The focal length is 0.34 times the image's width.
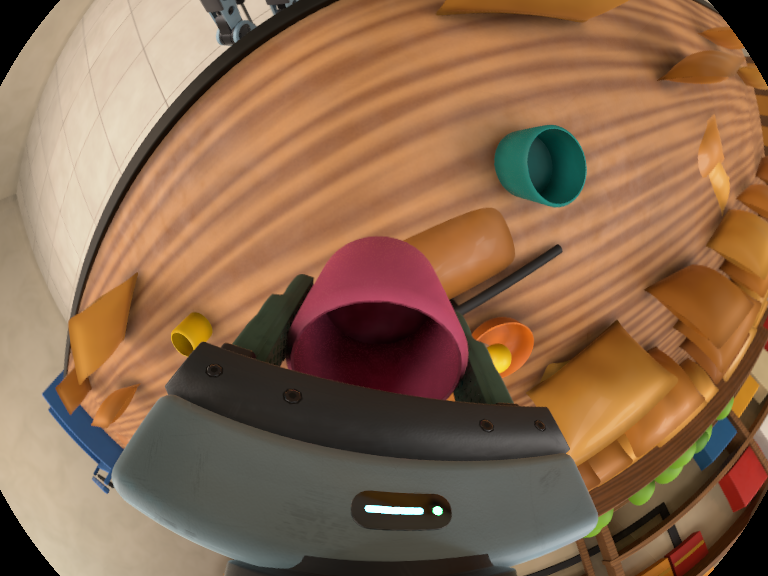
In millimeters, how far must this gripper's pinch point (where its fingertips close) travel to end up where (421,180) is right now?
231

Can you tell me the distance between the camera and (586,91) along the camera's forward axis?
0.784ft

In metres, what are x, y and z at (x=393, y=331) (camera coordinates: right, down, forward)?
(0.007, 0.030, 0.180)

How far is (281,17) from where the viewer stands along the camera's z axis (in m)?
0.194

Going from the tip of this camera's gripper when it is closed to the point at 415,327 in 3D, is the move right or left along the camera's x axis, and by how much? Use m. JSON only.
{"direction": "right", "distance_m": 0.025}

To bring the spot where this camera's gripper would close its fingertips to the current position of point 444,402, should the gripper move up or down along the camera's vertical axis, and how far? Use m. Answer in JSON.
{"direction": "down", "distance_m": 0.019}

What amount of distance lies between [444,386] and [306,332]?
7.6 cm

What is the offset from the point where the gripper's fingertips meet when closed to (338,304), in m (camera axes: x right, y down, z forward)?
(-0.013, -0.006, -0.063)

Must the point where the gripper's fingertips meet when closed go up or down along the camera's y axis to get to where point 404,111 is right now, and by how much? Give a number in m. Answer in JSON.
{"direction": "up", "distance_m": 0.236}

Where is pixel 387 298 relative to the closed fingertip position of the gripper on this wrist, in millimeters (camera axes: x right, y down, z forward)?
(4, -8, -63)

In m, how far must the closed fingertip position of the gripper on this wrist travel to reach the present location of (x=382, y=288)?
0.063

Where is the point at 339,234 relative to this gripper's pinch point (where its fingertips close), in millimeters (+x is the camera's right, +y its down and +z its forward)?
(-58, -85, 198)

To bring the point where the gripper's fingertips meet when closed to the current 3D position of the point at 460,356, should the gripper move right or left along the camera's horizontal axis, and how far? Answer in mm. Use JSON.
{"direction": "right", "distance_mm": 34}

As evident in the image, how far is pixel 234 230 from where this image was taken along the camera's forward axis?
343 millimetres

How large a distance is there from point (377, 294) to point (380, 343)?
0.335 ft

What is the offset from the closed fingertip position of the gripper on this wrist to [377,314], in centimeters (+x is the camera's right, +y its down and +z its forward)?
(-0.1, 0.6, 2.2)

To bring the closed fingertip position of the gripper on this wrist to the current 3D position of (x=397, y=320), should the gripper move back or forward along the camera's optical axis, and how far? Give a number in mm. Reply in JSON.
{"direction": "forward", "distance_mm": 24}

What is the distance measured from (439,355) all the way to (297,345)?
0.247 feet

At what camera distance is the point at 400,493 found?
0.125ft

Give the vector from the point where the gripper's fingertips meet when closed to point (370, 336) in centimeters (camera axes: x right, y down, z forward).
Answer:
(-0.6, 2.2, 2.9)
